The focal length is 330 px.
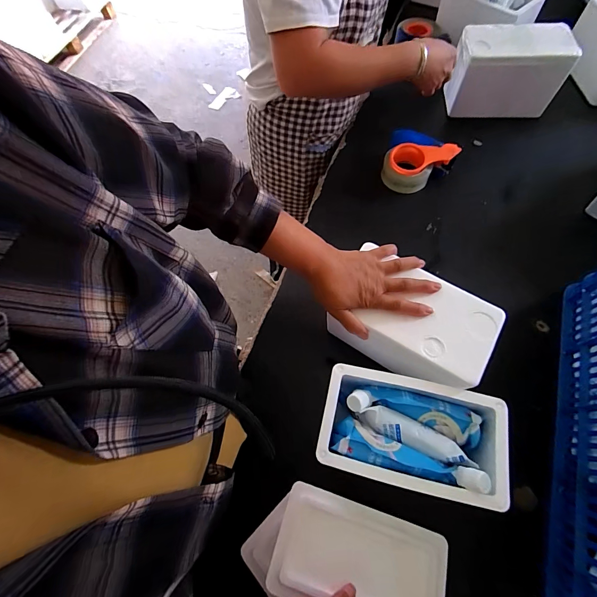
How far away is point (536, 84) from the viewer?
0.711 metres

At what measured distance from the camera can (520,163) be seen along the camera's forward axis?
717 mm

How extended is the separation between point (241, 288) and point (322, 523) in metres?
1.194

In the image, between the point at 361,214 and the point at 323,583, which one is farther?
the point at 361,214

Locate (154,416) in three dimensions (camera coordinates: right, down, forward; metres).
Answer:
(-0.103, 0.083, 0.240)

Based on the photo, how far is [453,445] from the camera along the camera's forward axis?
0.430 m

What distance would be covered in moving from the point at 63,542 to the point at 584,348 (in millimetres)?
681

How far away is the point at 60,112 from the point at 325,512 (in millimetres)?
524

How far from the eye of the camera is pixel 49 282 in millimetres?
183

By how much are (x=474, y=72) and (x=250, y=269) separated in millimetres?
1142

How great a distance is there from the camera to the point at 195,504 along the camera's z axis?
0.268 m

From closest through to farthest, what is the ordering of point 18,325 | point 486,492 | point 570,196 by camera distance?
1. point 18,325
2. point 486,492
3. point 570,196

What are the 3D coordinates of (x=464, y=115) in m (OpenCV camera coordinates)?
(0.415, -0.461, 0.798)

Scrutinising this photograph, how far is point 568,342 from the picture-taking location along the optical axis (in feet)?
1.855

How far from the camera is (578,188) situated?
696mm

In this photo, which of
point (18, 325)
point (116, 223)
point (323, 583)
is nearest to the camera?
point (18, 325)

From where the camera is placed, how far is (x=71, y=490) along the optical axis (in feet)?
0.627

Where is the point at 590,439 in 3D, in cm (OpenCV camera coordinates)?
(40.8, 19.4, 47.2)

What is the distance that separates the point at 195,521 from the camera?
0.880ft

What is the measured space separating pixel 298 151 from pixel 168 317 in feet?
2.230

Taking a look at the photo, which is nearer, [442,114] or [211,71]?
[442,114]

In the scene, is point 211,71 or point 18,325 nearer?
point 18,325

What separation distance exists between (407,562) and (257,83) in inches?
34.83
